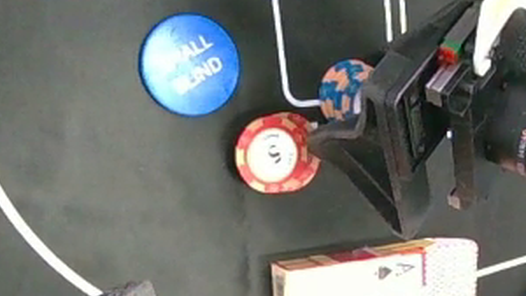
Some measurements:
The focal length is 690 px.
If I want to set a napkin beside the blue chip at x=188, y=55 on the side facing the red-and-white chip at x=277, y=163, which side of the blue chip at x=188, y=55 is that in the image, left or right? Answer in JSON.
Answer: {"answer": "right"}
If a cursor that belongs on the red-and-white chip at x=277, y=163 sat on the blue chip at x=188, y=55 instead, which way would it be off, left or right? Answer in JSON.
Answer: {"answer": "left"}
